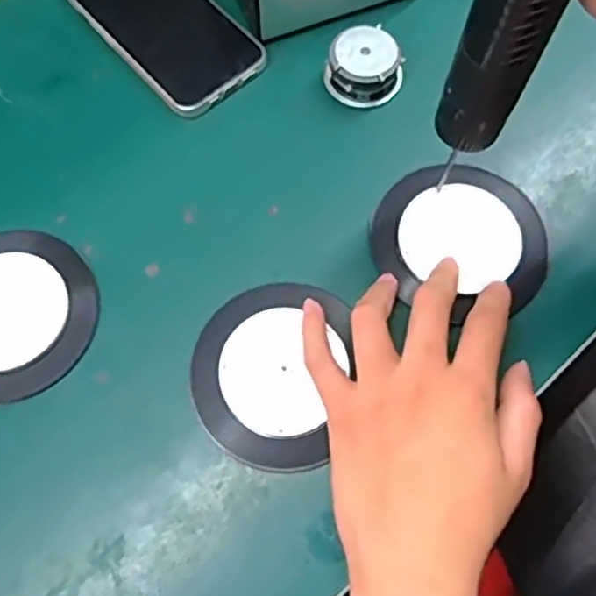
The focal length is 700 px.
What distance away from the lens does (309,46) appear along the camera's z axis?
0.46 metres

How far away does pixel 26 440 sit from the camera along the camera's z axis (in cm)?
37.7

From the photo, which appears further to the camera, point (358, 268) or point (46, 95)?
point (46, 95)

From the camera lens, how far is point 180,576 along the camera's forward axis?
352 millimetres

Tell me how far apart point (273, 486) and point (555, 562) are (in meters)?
0.25

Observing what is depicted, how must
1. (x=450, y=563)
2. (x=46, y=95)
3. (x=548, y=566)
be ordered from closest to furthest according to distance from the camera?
(x=450, y=563) → (x=46, y=95) → (x=548, y=566)

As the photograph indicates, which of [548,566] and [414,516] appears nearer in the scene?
[414,516]

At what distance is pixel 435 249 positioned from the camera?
0.41 metres

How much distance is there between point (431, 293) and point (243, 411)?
0.382 ft

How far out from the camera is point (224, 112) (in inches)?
17.36

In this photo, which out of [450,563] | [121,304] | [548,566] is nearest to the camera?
[450,563]

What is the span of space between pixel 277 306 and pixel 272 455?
82mm

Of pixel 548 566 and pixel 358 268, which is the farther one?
pixel 548 566

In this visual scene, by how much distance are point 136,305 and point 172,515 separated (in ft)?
0.38

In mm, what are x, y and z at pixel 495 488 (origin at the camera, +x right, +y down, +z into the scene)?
(88, 85, 323)

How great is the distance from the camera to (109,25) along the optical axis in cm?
45.6

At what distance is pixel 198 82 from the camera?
1.458 feet

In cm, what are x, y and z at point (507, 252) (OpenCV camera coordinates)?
(12.0, -2.6, 40.3)

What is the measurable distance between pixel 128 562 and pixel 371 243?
0.22m

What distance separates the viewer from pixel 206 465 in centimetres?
36.8

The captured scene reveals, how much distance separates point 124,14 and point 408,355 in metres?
0.30

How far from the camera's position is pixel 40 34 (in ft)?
1.53

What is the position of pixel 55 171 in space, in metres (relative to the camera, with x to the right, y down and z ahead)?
(-0.153, -0.080, 0.432)
